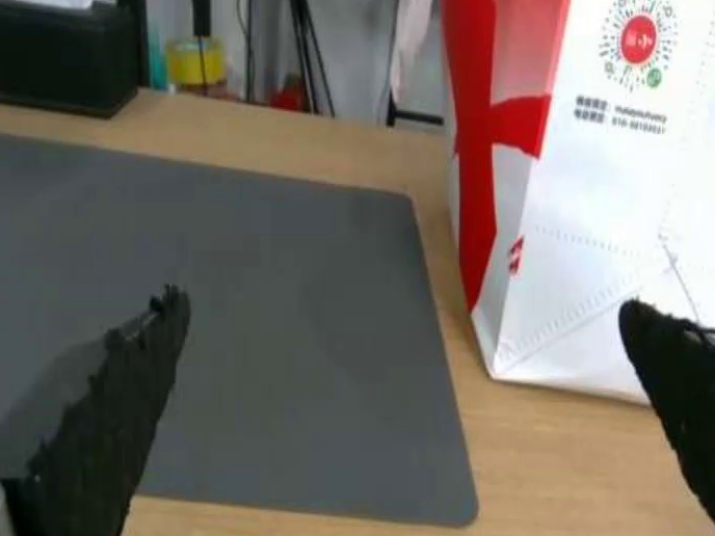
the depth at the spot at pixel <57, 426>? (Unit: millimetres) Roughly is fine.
From the viewpoint of this photo, the spot at pixel <57, 426> is 77 millimetres away.

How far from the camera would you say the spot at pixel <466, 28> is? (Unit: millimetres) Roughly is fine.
The distance between the lens and the spot at pixel <466, 28> is 385 millimetres.

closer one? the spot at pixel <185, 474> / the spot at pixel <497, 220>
Of the spot at pixel <185, 474> and the spot at pixel <497, 220>, nearest the camera position is the spot at pixel <185, 474>.

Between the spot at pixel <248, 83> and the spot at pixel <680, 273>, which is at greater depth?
Measured from the camera, the farther of the spot at pixel <248, 83> and the spot at pixel <680, 273> is the spot at pixel <248, 83>.

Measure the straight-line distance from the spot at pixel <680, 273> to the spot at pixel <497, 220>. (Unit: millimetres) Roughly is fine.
As the crow flies, the spot at pixel <680, 273> to the spot at pixel <497, 220> is 128 millimetres.

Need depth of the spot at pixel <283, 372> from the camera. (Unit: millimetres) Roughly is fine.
The z-distance from the camera to the spot at pixel <283, 372> is 379 millimetres.

